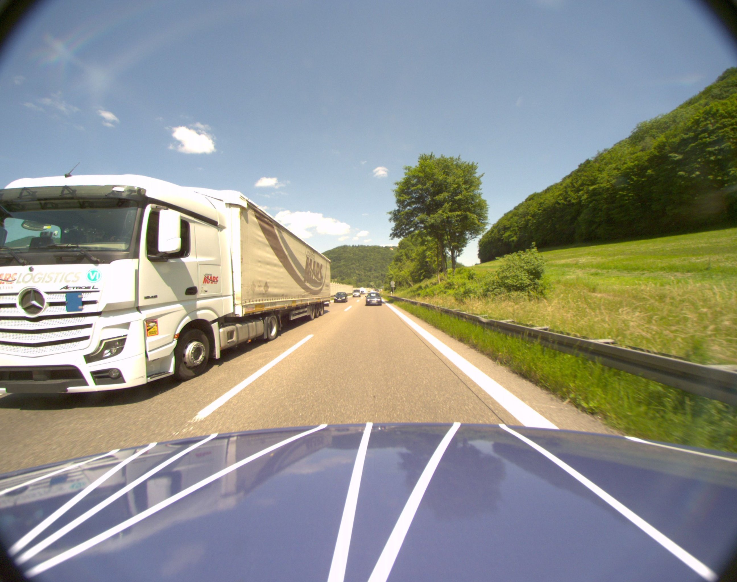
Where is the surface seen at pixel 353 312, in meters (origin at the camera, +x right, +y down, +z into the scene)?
(-1.24, 1.43, 19.88)

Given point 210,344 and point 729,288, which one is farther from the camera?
point 729,288

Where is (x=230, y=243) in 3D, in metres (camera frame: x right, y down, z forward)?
(-3.39, -1.22, 6.28)

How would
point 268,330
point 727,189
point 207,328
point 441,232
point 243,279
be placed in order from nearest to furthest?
point 207,328 → point 243,279 → point 268,330 → point 441,232 → point 727,189

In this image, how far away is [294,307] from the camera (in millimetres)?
10829

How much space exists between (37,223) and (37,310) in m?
1.78

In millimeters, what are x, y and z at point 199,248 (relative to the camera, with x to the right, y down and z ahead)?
(-3337, -885, 5063)

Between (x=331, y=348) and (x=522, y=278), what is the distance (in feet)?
38.3

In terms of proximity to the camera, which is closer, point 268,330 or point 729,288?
point 268,330

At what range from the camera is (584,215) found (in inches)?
2980

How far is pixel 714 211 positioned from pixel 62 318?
275 ft

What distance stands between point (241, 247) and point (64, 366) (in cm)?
376

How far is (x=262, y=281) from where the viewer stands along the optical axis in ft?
25.0

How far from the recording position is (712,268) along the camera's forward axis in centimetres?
1552

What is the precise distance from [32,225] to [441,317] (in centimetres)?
1042

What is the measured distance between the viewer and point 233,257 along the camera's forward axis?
249 inches

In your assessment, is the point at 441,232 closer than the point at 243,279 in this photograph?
No

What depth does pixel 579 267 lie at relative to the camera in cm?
2636

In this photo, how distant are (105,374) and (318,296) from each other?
1170 centimetres

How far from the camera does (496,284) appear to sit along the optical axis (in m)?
14.9

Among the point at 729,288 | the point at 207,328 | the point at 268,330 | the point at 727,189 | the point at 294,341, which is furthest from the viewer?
the point at 727,189

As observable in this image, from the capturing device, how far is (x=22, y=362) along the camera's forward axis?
3577 millimetres

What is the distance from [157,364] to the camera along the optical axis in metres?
3.98
